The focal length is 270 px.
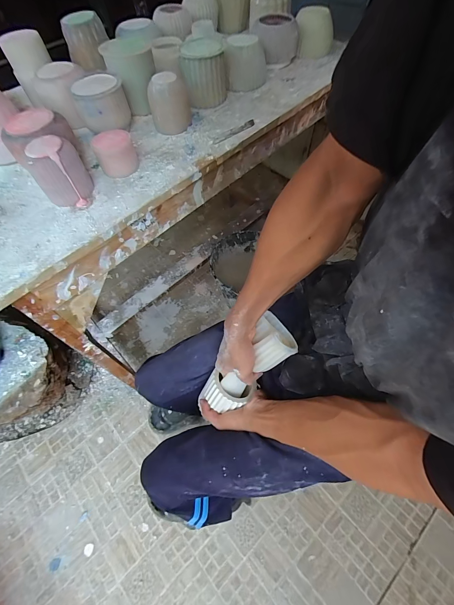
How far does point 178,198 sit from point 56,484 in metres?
0.992

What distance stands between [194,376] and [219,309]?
678mm

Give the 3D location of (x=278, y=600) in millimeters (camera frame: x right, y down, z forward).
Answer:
(138, 798, 732)

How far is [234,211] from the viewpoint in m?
1.517

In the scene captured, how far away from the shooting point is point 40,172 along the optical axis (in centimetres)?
39.7

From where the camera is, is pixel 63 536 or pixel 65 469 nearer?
pixel 63 536

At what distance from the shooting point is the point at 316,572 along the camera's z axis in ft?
2.480

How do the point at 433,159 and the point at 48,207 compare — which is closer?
the point at 433,159

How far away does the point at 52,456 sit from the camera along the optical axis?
0.931 meters

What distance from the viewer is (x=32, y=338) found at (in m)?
0.765

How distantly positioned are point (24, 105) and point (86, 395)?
0.899 metres

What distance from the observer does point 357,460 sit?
0.287 meters

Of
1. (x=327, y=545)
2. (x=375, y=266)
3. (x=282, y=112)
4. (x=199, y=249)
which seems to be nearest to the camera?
(x=375, y=266)

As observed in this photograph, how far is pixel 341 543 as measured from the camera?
0.782m

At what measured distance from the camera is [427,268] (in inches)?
7.09

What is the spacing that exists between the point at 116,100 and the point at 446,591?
138.4 cm

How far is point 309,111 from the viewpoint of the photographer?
646mm

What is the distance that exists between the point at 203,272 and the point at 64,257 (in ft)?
2.897

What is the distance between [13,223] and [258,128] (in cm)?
46.8

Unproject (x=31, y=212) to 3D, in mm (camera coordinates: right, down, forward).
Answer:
(-321, -148, 448)

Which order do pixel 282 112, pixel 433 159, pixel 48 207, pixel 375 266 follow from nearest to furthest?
pixel 433 159 → pixel 375 266 → pixel 48 207 → pixel 282 112

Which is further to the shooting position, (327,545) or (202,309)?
(202,309)

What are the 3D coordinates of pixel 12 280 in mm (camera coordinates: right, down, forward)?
(-298, -30, 379)
